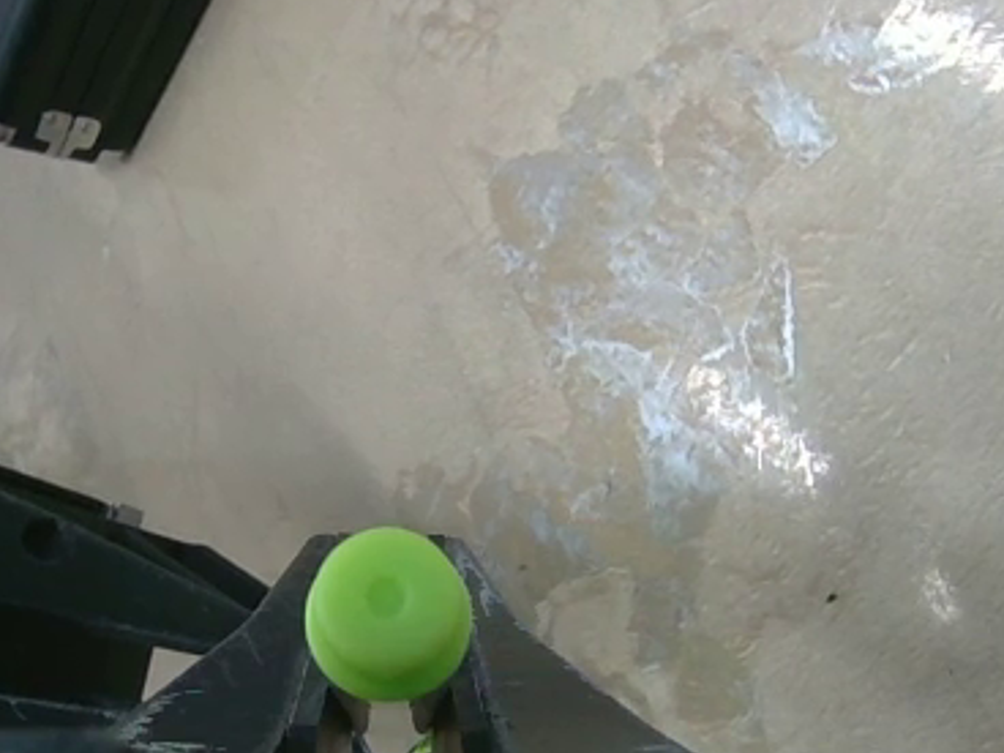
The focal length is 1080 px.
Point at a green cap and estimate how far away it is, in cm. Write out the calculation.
Pixel: (391, 607)
Edges: (306, 613), (470, 613)
Size in pixels = 470 - 306 = 164 px
Actual size ≈ 1.4 cm
Distance from the camera = focal length * actual size / size in pixels = 1080 * 1.4 / 164 = 9.2 cm
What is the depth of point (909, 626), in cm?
18.1
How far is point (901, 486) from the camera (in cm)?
18.4
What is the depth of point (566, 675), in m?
0.10
